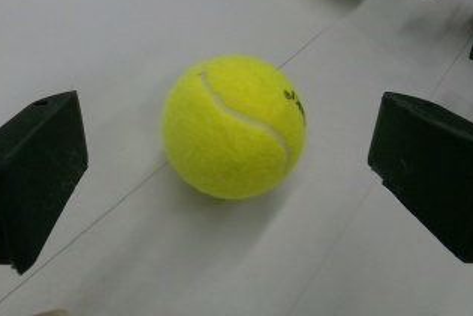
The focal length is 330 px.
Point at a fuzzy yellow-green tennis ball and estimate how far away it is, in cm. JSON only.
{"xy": [234, 124], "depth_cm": 12.3}
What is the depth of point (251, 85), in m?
0.127
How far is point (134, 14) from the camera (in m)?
0.228
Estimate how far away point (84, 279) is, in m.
0.140
